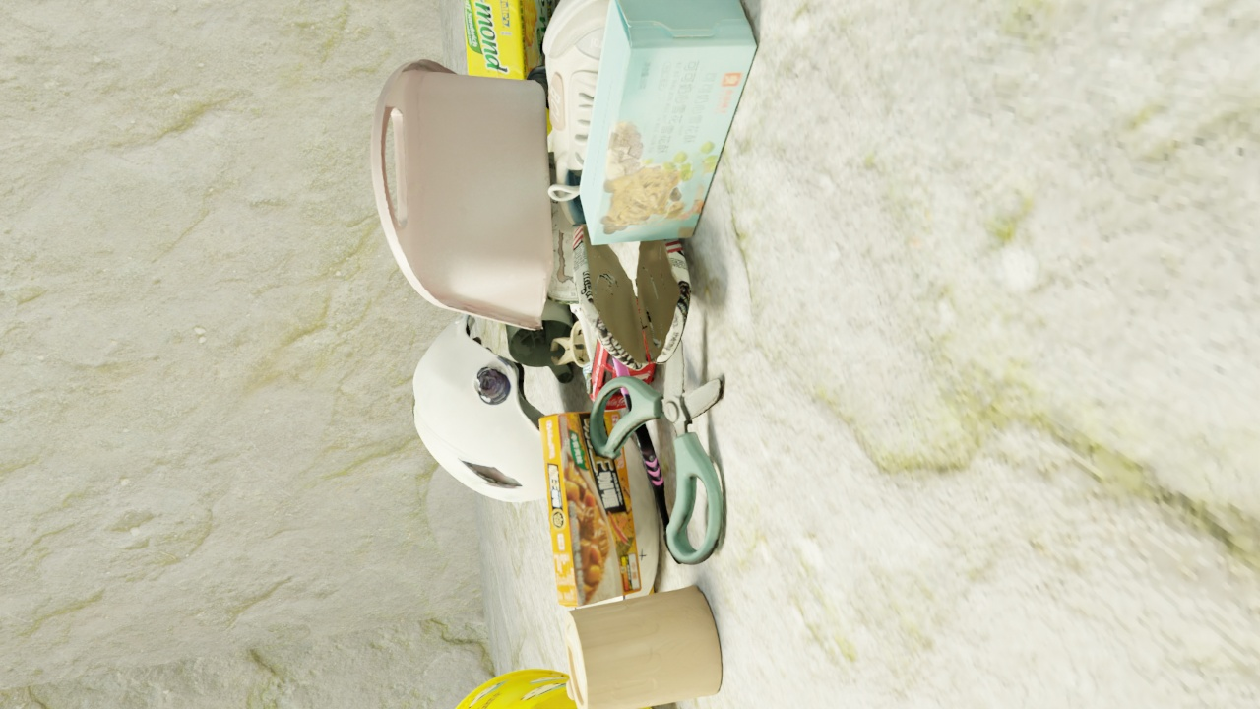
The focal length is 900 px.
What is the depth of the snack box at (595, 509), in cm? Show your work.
Edge pixels: (579, 413), (600, 601)
Actual size ≈ 15.6 cm
Apparent size = sqrt((600 - 579)^2 + (601 - 413)^2) = 189 px
Distance from the camera = focal length * actual size / apparent size = 900 * 15.6 / 189 = 74.3 cm
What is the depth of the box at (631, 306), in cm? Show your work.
Edge pixels: (640, 243), (640, 369)
Actual size ≈ 9.0 cm
Apparent size = 369 - 243 = 126 px
Distance from the camera = focal length * actual size / apparent size = 900 * 9.0 / 126 = 64.3 cm
